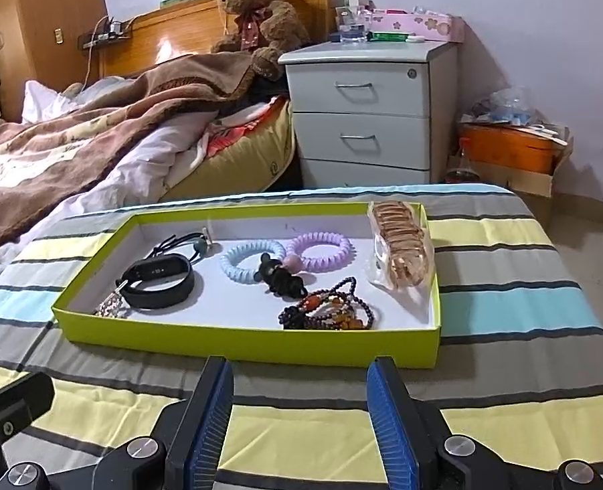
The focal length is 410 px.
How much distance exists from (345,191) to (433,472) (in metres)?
0.383

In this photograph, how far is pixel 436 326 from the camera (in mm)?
215

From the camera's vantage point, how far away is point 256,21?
1157mm

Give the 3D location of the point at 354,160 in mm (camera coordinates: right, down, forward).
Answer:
(143, -228, 1096)

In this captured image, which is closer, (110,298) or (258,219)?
(110,298)

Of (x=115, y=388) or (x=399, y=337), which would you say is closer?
(x=399, y=337)

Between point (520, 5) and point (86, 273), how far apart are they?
1.365 metres

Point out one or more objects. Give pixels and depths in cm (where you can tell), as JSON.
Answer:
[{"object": "purple coil hair tie", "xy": [322, 248]}, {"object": "lime-green tray", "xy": [247, 345], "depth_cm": 24.2}, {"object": "dark bead bracelet", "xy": [330, 313]}, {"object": "black wristband", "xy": [158, 282]}, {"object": "blue coil hair tie", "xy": [250, 258]}]

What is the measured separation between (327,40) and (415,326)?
1251mm

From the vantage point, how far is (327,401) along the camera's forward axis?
220mm

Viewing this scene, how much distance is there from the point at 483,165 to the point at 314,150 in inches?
19.34

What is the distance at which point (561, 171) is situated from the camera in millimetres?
1201

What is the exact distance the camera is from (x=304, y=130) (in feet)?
3.659

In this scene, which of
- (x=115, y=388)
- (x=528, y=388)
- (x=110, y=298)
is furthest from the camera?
(x=110, y=298)

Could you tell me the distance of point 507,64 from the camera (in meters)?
1.132

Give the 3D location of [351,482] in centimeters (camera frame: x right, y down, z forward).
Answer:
(2.5, 11.6, 17.6)

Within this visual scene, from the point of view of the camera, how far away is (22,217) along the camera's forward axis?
25.51 inches

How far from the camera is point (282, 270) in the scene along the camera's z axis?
0.299 metres
